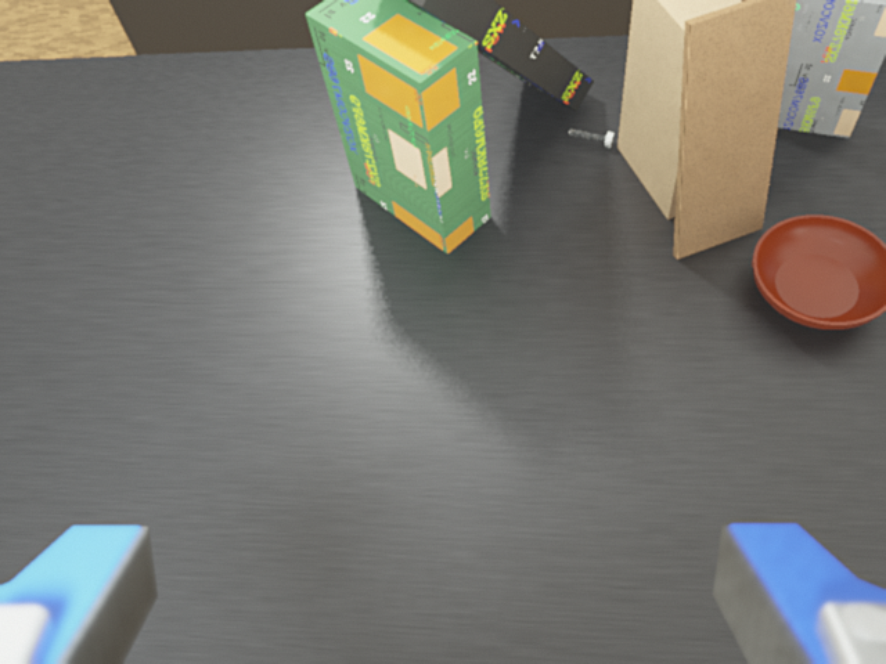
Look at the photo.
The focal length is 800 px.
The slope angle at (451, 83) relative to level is 90°.
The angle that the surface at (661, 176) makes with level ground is 90°.
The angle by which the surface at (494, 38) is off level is 90°.
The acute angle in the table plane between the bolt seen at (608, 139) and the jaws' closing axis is 22°.
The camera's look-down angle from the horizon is 57°.
